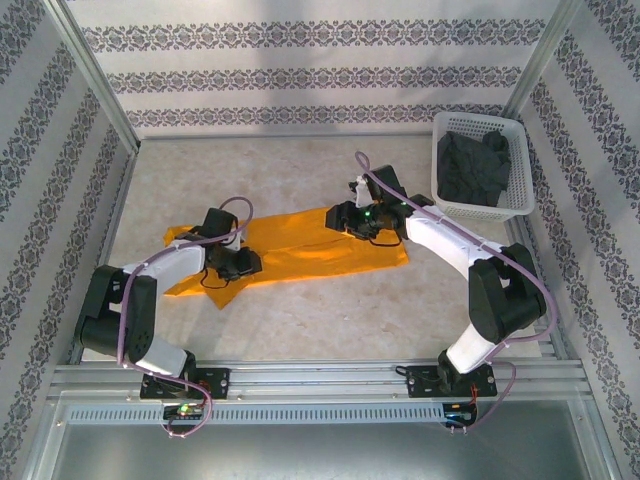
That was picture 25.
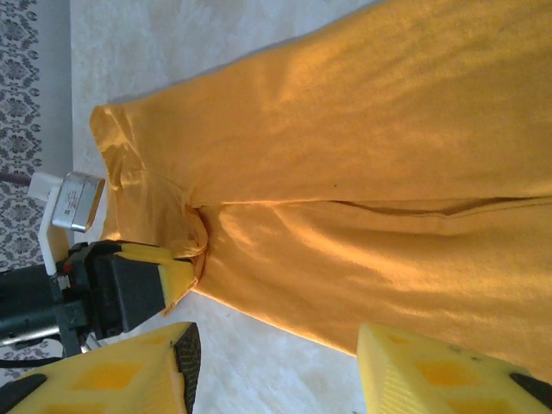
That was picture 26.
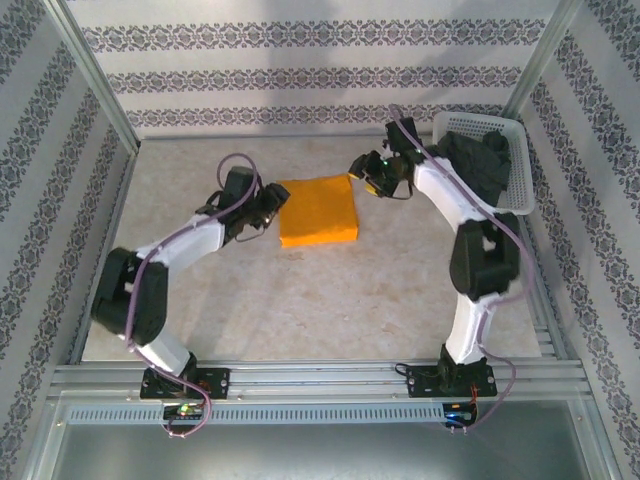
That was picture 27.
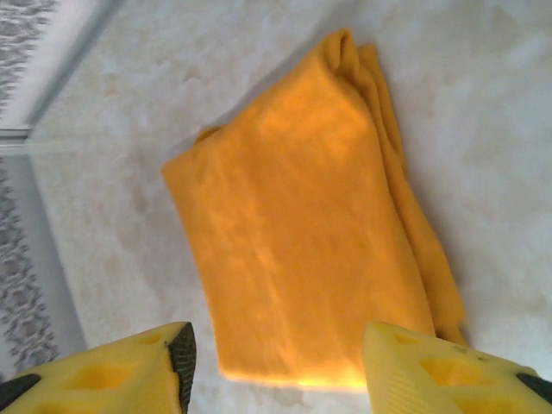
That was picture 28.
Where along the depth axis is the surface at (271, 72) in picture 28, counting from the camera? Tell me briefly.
I'd estimate 25.7 cm.
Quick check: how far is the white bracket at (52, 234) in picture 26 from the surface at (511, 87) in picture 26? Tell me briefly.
About 30.0 cm apart.
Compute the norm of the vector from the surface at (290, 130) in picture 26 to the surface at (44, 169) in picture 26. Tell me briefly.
Roughly 54.7 cm.
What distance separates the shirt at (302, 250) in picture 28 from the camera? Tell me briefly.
22.8 cm.
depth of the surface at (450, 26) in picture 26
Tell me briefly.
Around 17.1 cm.
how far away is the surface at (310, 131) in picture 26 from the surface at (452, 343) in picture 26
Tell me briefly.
approx 15.5 cm
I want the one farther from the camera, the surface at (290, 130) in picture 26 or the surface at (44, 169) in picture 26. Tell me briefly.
The surface at (44, 169) in picture 26 is farther.
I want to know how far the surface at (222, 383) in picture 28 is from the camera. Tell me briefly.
That's 37.9 cm.
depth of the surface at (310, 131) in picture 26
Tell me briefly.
Roughly 23.5 cm from the viewpoint.
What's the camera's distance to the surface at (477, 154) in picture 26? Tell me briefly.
Estimated at 16.8 cm.
